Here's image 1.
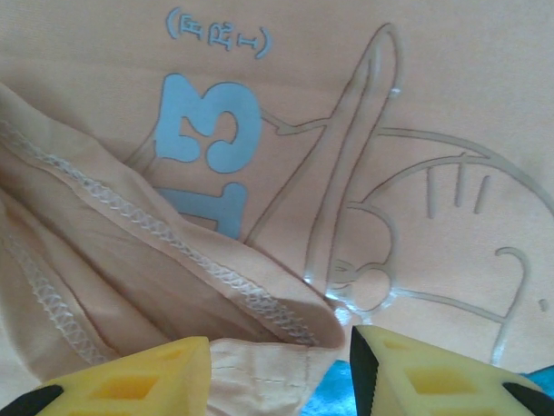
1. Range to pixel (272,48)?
Close to 0.092 meters.
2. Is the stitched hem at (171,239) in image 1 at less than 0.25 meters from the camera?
yes
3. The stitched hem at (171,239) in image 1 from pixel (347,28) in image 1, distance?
Around 0.075 meters, point to point.
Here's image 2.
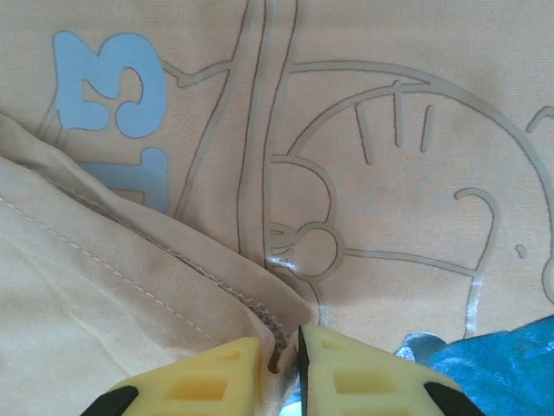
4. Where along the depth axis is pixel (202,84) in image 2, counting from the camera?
Looks like 0.087 meters.
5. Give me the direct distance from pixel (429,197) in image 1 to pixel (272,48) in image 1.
roughly 0.060 meters
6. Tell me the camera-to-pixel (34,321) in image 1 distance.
Pixel (34,321) in image 1 sits about 0.101 meters away.
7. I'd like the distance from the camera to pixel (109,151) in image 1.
It's roughly 0.099 meters from the lens.
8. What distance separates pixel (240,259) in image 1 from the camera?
Approximately 0.108 meters.
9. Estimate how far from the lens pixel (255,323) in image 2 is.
Its depth is about 0.094 meters.
